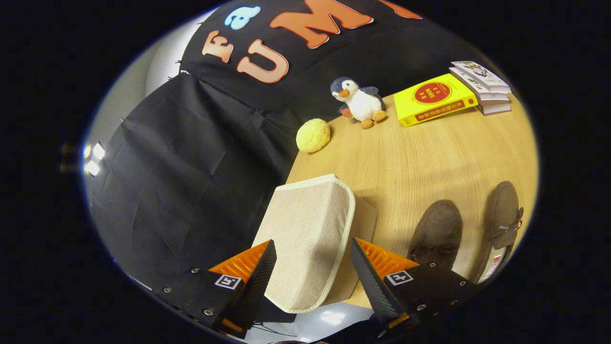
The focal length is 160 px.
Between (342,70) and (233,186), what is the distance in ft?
3.233

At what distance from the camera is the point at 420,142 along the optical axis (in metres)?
0.340

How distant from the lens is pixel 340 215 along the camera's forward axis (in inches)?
8.98

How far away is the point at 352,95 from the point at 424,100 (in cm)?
24.8

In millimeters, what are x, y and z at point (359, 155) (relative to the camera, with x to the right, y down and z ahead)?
(166, -87, 496)

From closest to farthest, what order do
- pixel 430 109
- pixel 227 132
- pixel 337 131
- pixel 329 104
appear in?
pixel 430 109 → pixel 337 131 → pixel 329 104 → pixel 227 132

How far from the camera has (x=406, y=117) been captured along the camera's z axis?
367 mm

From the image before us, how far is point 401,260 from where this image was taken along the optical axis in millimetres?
89

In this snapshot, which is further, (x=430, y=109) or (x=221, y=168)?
(x=221, y=168)

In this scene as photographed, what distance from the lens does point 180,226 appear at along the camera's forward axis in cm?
65.7

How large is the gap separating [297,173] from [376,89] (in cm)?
53.2

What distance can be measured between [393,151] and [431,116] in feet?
0.593

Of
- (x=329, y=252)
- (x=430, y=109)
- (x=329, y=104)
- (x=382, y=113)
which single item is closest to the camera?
(x=329, y=252)

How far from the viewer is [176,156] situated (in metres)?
0.711

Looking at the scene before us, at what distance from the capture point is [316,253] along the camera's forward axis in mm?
195

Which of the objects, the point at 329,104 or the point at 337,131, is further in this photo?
the point at 329,104

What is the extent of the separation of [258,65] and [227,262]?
3.250 feet

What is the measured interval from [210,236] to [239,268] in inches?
37.71

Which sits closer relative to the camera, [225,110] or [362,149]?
[362,149]

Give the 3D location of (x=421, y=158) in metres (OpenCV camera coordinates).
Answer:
(0.284, -0.056, 0.321)

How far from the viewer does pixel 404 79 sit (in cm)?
45.1

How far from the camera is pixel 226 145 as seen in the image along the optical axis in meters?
0.931

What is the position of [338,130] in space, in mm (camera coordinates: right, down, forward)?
(129, -250, 671)
